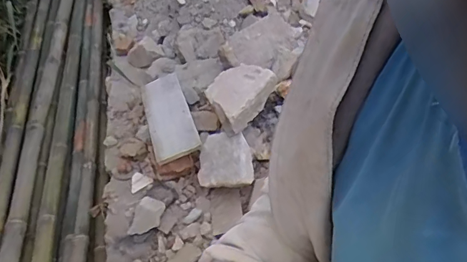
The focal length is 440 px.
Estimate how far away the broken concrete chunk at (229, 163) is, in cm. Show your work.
Endpoints: (197, 174), (254, 174)
True size ≈ 20.6 cm
Size in the image = 254 - 197 = 57 px
Distance from the camera = focal length · true size / size in the image = 440 · 20.6 / 57 = 159.0 cm
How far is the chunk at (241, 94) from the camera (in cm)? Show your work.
Endpoints: (271, 70), (221, 123)
True size ≈ 27.4 cm
Size in the image = √((271 - 221)² + (123 - 70)²) = 73 px
Distance from the camera = focal length · true size / size in the image = 440 · 27.4 / 73 = 165.2 cm
